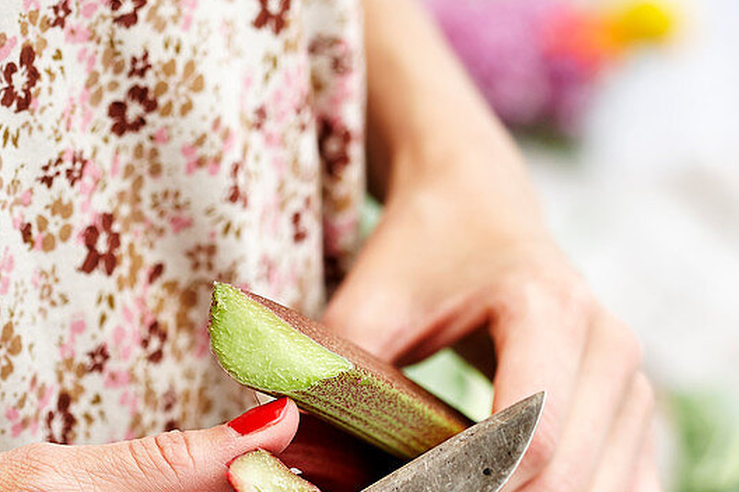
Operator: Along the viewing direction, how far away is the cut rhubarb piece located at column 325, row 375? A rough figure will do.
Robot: 45 centimeters
